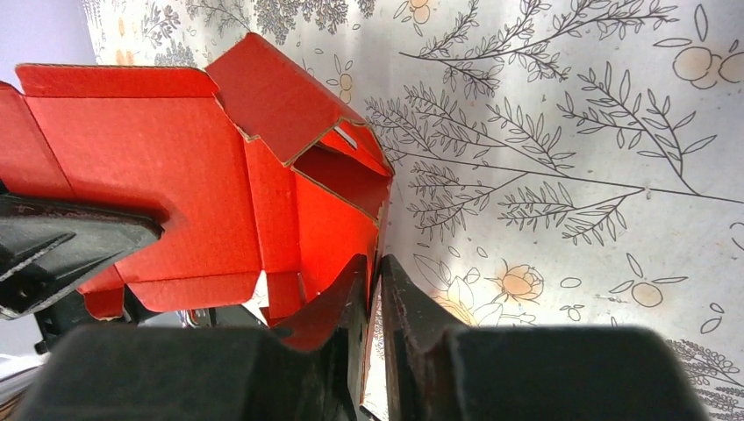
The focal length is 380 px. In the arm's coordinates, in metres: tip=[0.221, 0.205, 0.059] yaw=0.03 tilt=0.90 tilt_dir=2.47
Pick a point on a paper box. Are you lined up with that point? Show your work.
Paper box: at (228, 149)
Where the gripper would land, going straight down: (451, 225)
Error right in the picture ≈ -0.074 m
Error up in the picture ≈ 0.037 m
Picture right, in the arm's axes = (cos(yaw), sin(yaw)) = (cos(0.03), sin(0.03)) = (1.000, 0.030)
Picture up, in the arm's axes = (-sin(yaw), cos(yaw)) = (-0.030, 1.000)
Move = error right × picture right + error up × picture up = -0.074 × (1.000, 0.030) + 0.037 × (-0.030, 1.000) = (-0.075, 0.035) m
Target = tip + move = (0.221, 0.205) + (-0.075, 0.035) = (0.146, 0.240) m
Distance to move = √((-0.075)² + 0.035²) = 0.083 m
Lined up (within 0.02 m)? 0.083 ≥ 0.02, so no
